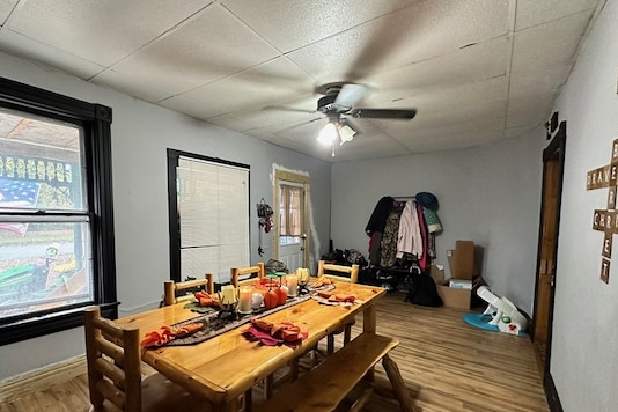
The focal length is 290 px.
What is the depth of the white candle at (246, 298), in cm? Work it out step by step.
Endpoints: (245, 287), (244, 313)
Actual span ~ 15.9 cm
Span in the image = sqrt((245 - 244)**2 + (313 - 287)**2) = 26 px
Depth = focal length * actual span / span in the image = 290 * 15.9 / 26 = 177.3 cm
